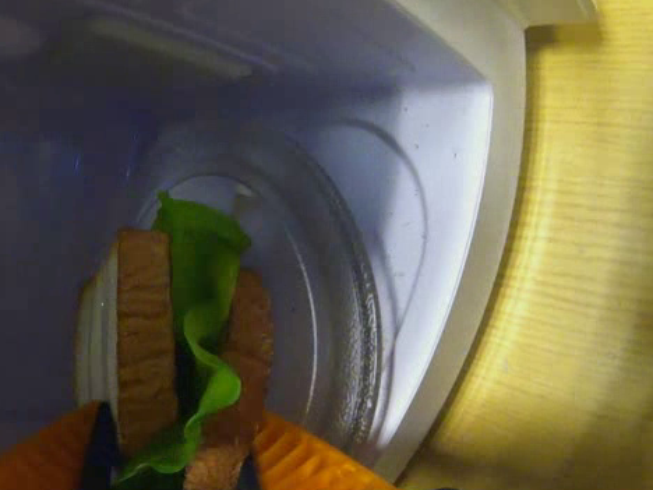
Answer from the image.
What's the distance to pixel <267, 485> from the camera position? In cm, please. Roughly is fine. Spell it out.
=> Nine centimetres
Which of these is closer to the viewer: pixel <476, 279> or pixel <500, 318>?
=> Pixel <476, 279>
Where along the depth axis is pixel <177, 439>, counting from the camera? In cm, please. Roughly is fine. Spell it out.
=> Ten centimetres
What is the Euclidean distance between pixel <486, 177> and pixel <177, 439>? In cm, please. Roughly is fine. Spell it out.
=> Twelve centimetres
